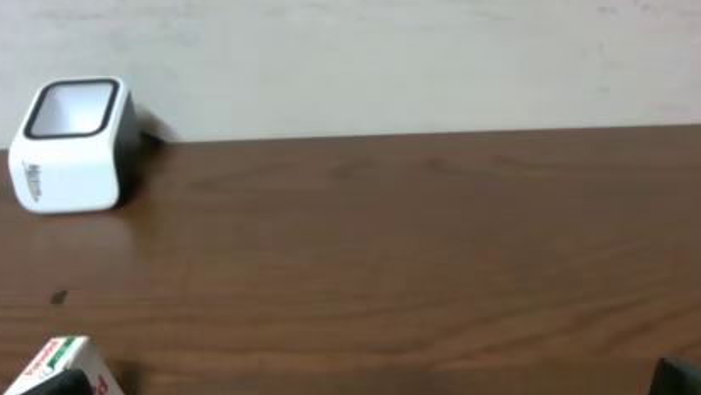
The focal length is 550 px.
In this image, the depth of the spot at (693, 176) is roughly 51.2 centimetres.
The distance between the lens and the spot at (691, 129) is 61.0 centimetres.
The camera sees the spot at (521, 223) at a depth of 44.8 centimetres.
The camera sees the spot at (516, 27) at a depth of 56.9 centimetres.
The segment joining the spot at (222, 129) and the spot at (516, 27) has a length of 33.4 centimetres.
